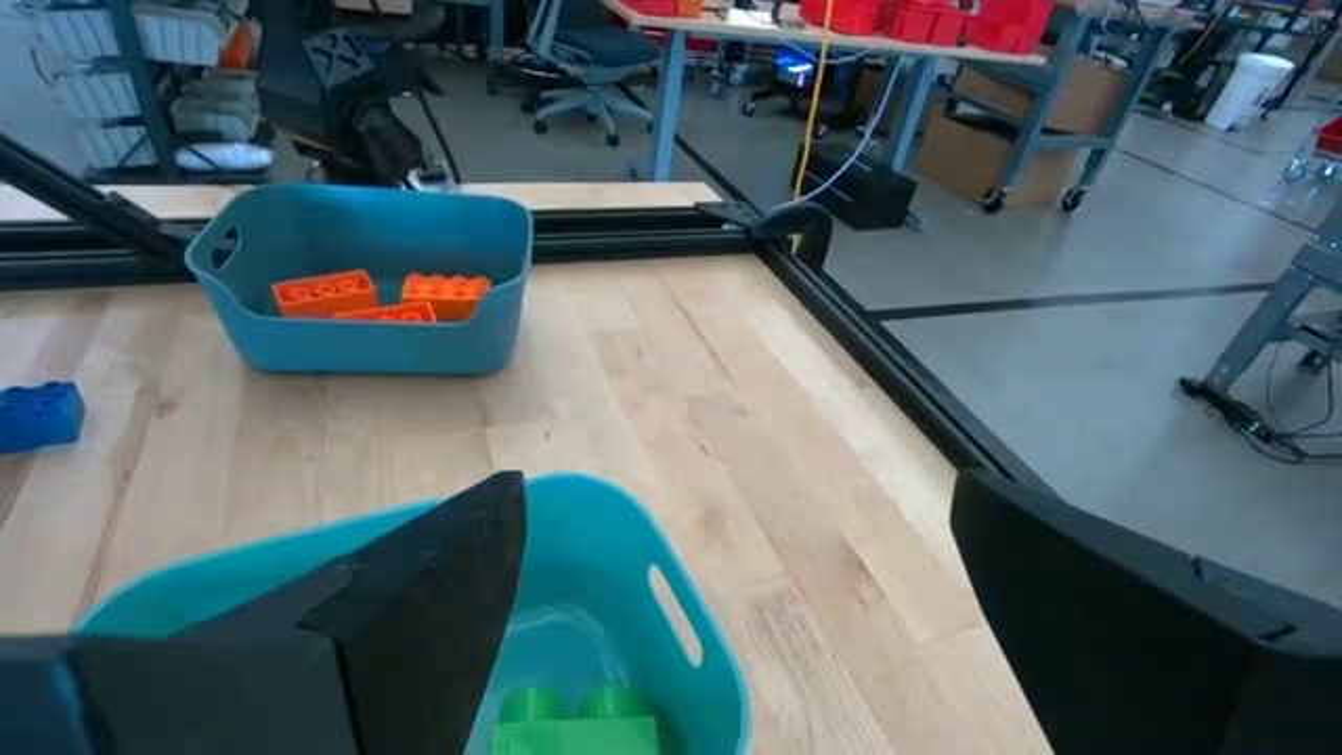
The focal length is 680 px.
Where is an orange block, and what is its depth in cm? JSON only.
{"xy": [323, 294], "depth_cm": 47.4}
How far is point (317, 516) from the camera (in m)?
0.358
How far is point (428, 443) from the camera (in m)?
0.414
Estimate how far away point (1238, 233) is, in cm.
372.5
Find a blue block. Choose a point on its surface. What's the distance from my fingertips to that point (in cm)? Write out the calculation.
Where the fingertips would meet: pixel (741, 497), depth ≈ 10.9 cm
Blue block: pixel (38, 410), depth ≈ 36.3 cm
Ahead = object depth − fingertip depth = 36.3 − 10.9 = 25.4 cm
Right of the fingertips ≈ -35.3 cm
Down from the fingertips ≈ -0.3 cm
Total distance = √(ahead² + right² + down²) = √(25.4² + (-35.3)² + (-0.3)²) = 43.5 cm
